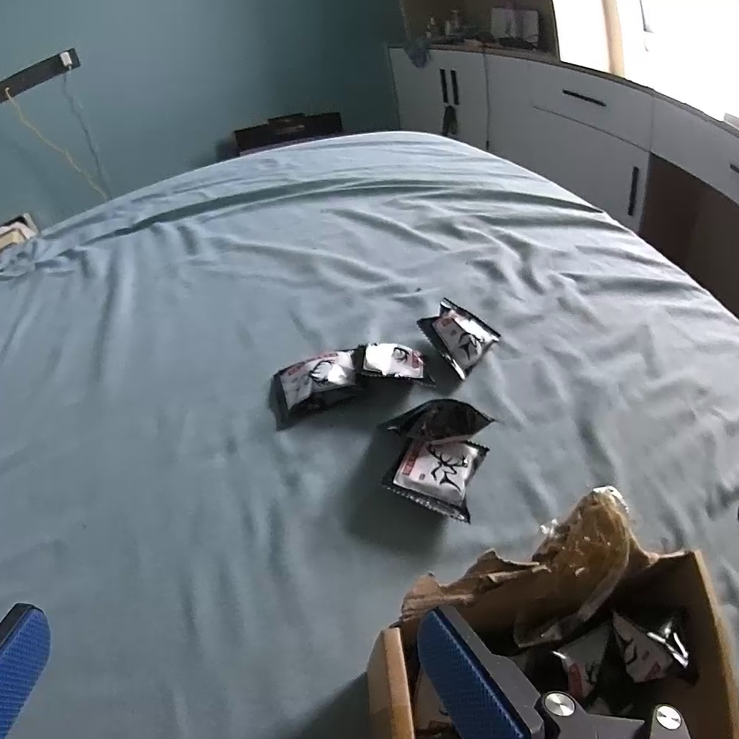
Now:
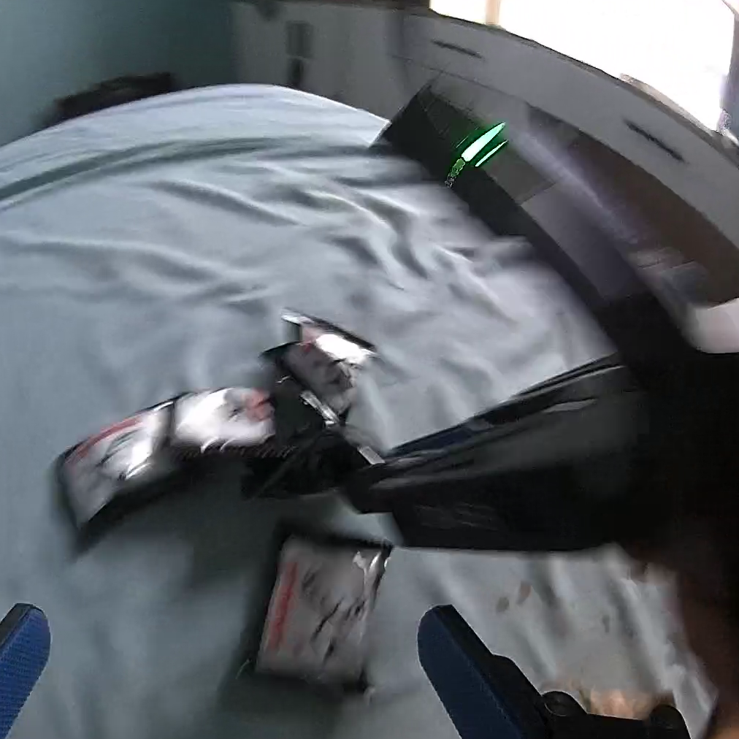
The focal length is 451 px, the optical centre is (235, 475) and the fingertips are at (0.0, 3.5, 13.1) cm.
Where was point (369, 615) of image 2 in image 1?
[470, 477]
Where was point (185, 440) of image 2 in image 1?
[369, 366]
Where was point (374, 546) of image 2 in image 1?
[476, 446]
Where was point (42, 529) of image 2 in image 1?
[261, 413]
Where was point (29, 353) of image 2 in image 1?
[249, 314]
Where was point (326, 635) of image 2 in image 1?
[442, 472]
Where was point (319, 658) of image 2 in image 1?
[436, 482]
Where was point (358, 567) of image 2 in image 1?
[465, 448]
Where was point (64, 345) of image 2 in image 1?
[276, 311]
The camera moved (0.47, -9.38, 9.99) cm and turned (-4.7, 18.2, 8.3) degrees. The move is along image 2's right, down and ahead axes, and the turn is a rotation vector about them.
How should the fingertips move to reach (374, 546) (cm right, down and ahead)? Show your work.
Match in image 1: (476, 446)
Lens distortion: too large to triangulate
Estimated depth: about 19.1 cm
Right of the camera: about 6.2 cm
Down from the camera: about 3.1 cm
Offset = (right, down, depth) - fingertips = (6.2, 3.1, 19.1) - (0.0, 3.5, 13.1) = (6.2, -0.4, 6.0) cm
Between the fingers? no
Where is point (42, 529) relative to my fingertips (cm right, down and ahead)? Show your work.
Match in image 1: (261, 413)
Lens distortion: small
Without the rotation = (261, 413) rotated by (4.7, -18.2, -8.3) degrees = (102, 379)
Parallax in y = 379 - 529 = -150 px
Pixels from centre = 379 - 475 = -96 px
Depth = (focal length * move down - pixels from centre * move ahead) / parallax = (451 * (-9.38) - (-96) * 9.99) / (-150) = (-4230.38 - (-959.04)) / (-150) = -3271.34 / (-150) = 21.8 cm
Right of the camera: about -10.0 cm
Down from the camera: about 2.8 cm
Offset = (right, down, depth) - fingertips = (-10.0, 2.8, 21.8) - (0.0, 3.5, 13.1) = (-10.0, -0.7, 8.7) cm
Between the fingers? no
